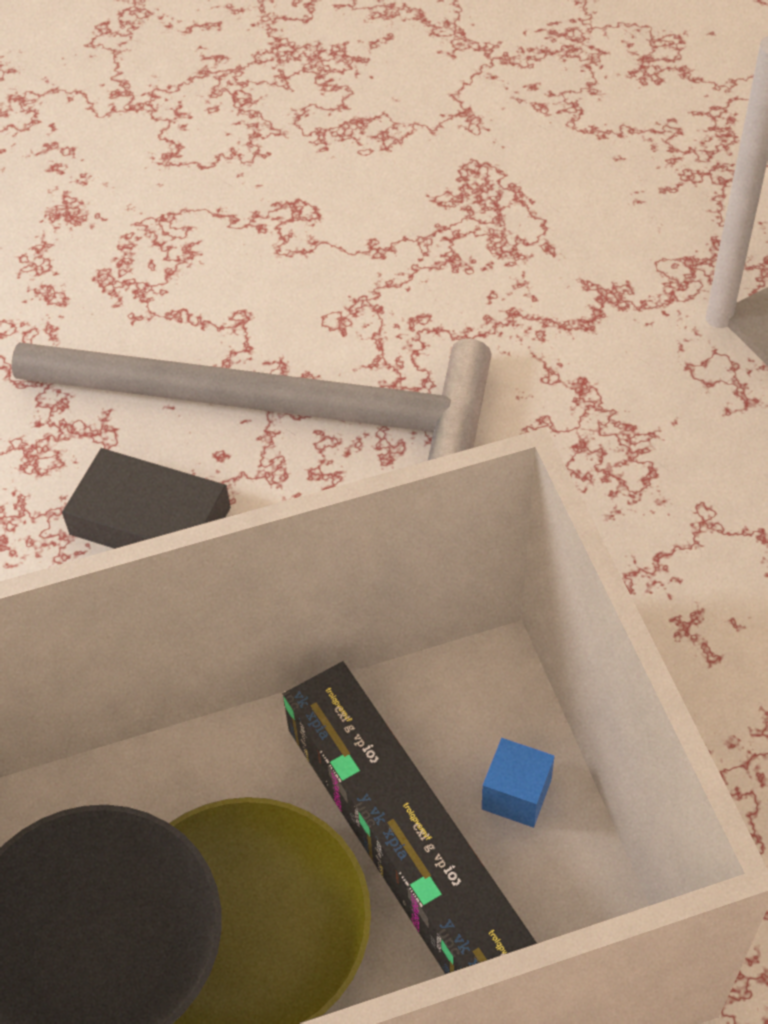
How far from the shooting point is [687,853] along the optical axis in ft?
2.408

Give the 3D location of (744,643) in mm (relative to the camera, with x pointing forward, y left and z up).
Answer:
(921, -211, -77)

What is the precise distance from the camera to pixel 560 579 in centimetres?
81.9

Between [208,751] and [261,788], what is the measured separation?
0.039 metres

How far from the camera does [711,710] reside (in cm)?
89.6

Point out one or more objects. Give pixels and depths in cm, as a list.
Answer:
- block (517, 782): 83.7 cm

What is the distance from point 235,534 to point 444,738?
0.196 metres

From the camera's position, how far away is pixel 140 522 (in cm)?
95.2

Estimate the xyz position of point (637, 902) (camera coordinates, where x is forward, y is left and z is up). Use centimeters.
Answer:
(82.8, -13.3, -20.5)

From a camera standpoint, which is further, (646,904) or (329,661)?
(329,661)

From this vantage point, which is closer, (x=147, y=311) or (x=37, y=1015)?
(x=37, y=1015)

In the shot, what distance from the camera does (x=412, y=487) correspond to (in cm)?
78.9

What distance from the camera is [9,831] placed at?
2.830 ft

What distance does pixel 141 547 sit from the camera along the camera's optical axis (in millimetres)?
767

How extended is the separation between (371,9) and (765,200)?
36.6cm

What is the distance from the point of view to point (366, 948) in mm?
818

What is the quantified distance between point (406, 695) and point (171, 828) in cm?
18.1

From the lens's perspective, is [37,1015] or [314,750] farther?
[314,750]
